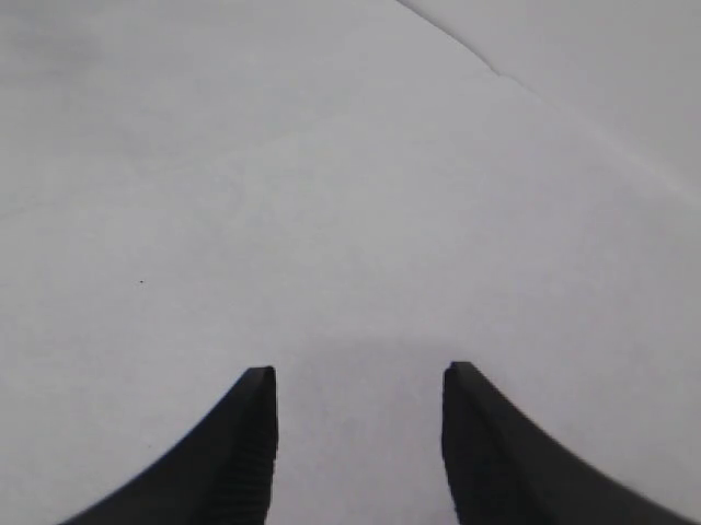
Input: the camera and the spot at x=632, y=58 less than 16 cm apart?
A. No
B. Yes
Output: A.
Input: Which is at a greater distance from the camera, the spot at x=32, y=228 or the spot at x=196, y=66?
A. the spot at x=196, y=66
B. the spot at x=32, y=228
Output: A.
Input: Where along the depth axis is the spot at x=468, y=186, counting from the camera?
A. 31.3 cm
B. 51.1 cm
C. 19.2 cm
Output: A.
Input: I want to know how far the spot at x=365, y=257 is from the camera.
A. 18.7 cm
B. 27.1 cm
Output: B.
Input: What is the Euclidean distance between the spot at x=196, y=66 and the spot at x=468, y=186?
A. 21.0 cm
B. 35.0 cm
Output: A.
